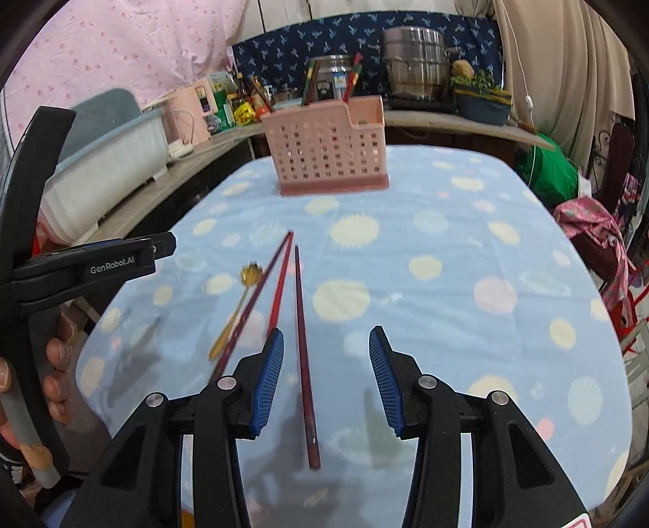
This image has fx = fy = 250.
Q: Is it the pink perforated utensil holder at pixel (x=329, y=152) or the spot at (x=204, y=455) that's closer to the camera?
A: the spot at (x=204, y=455)
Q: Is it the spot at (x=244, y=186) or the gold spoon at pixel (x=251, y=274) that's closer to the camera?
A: the gold spoon at pixel (x=251, y=274)
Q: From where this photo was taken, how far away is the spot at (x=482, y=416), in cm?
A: 6.1 centimeters
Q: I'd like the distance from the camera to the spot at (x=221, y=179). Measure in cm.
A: 75.6 centimeters
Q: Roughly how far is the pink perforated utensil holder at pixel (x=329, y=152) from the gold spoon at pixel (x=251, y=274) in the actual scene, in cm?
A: 21.5 centimeters
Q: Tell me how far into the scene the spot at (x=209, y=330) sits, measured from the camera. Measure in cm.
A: 22.9 centimeters
